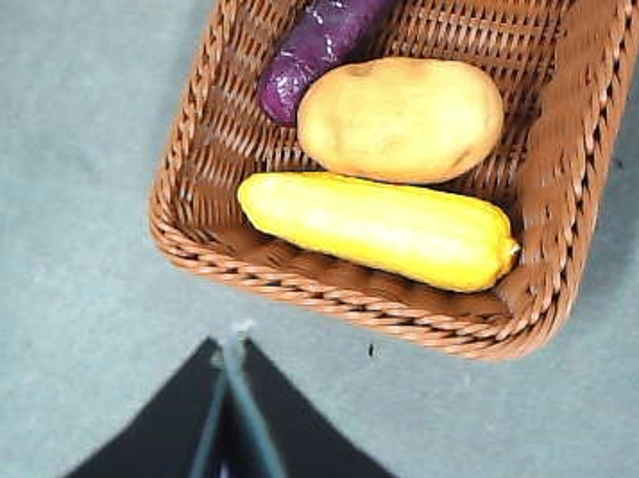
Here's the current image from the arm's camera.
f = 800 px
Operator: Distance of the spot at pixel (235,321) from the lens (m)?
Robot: 0.428m
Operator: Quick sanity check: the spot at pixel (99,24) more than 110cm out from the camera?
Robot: Nope
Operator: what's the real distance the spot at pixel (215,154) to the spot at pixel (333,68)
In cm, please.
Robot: 7.5cm
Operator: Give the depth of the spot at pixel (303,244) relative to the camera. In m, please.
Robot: 0.387m
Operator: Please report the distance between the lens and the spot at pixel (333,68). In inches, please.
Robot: 14.9in
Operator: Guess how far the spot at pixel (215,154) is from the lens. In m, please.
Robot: 0.404m
